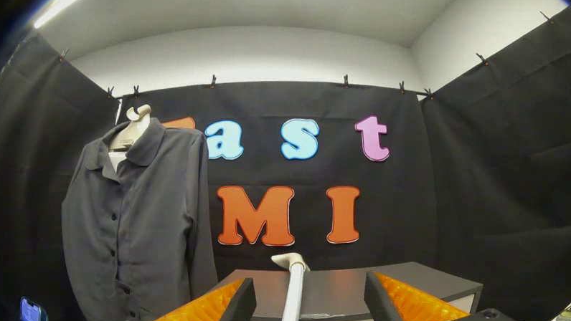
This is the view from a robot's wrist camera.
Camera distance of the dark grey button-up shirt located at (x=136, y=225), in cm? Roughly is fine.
That's 44 cm.

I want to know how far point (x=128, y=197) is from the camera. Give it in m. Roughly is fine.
The camera is 0.47 m from point (x=128, y=197).

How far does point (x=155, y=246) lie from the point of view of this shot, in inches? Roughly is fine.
It's 17 in away.

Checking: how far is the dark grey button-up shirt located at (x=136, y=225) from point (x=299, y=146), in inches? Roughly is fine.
approx 38 in

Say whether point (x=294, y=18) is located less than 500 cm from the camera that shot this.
Yes

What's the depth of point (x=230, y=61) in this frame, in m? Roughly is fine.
Roughly 2.22 m from the viewpoint.

